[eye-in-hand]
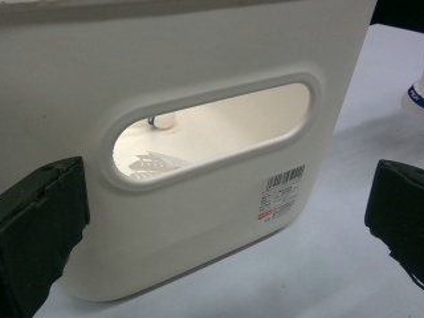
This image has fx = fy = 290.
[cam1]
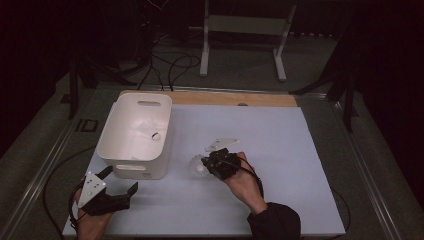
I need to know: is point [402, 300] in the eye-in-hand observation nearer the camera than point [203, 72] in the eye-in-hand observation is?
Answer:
No
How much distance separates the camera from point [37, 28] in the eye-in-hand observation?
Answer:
6.8cm
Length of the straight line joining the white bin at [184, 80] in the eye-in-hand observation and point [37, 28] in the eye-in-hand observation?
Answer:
4.3cm
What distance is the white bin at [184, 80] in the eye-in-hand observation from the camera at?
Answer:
9.4cm
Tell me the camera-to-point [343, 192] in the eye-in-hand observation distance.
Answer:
22.6cm
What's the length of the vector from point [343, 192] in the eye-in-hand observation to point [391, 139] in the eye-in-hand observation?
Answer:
10.1cm
